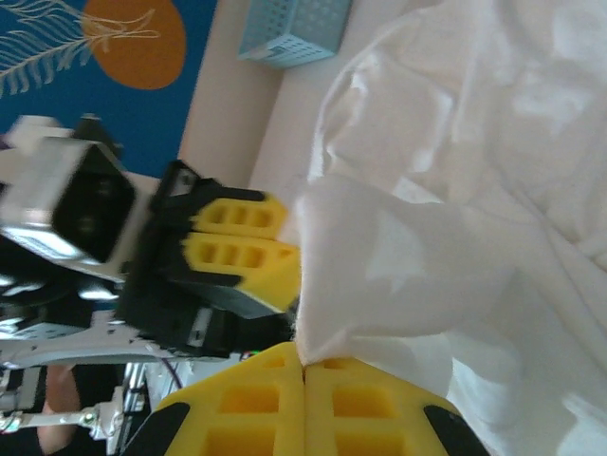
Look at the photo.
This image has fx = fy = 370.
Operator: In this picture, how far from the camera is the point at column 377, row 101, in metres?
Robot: The camera is 0.381 m from the point at column 377, row 101.
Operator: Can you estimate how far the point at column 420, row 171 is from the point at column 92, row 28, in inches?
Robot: Looks like 22.2 in.
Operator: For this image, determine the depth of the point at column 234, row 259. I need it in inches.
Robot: 6.9 in.
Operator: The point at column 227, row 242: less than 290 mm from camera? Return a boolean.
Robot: true
